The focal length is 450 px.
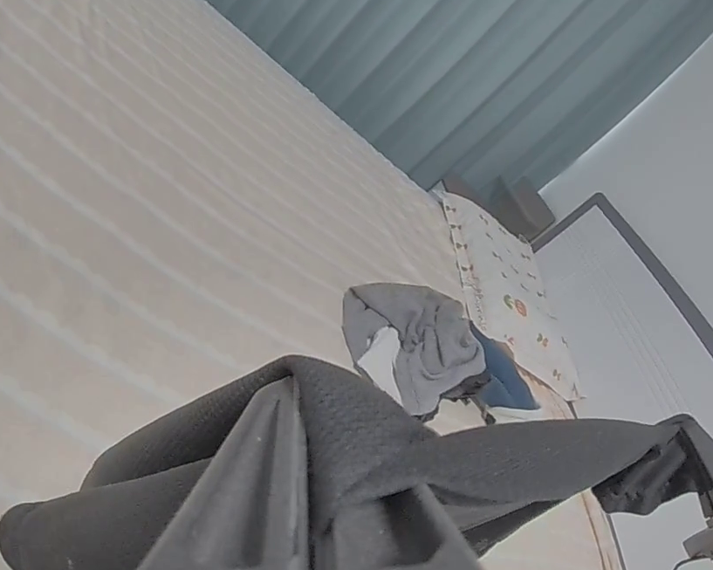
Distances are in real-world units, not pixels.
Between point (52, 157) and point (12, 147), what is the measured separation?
0.052m

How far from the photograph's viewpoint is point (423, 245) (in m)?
1.232

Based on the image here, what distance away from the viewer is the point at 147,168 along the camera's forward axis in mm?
592

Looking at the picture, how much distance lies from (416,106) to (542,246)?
2.385ft

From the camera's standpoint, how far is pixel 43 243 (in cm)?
40.9

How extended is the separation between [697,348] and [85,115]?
4.626 feet

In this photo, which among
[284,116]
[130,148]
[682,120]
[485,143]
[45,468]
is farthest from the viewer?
[485,143]

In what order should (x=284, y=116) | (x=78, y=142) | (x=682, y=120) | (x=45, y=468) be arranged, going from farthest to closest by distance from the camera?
(x=682, y=120) > (x=284, y=116) > (x=78, y=142) > (x=45, y=468)

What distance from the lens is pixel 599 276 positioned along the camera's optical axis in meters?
1.415

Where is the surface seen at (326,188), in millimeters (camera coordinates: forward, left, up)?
(1006, 66, 215)

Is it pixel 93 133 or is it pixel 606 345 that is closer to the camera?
pixel 93 133

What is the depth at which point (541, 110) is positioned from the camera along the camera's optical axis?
1693 mm

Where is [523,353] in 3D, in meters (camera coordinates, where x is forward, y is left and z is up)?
(1.162, -0.421, -0.183)

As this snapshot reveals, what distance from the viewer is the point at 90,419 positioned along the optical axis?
0.368 metres

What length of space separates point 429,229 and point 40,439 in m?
1.169

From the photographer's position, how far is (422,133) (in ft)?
5.747

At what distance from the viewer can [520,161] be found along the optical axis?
1858mm

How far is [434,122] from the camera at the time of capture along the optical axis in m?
1.724

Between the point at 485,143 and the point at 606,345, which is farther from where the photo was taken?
the point at 485,143

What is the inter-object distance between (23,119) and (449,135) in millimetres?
1594

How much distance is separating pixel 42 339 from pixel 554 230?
1704 mm

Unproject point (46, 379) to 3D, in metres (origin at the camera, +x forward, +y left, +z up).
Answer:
(0.353, 0.265, -0.097)

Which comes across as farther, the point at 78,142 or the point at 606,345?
the point at 606,345
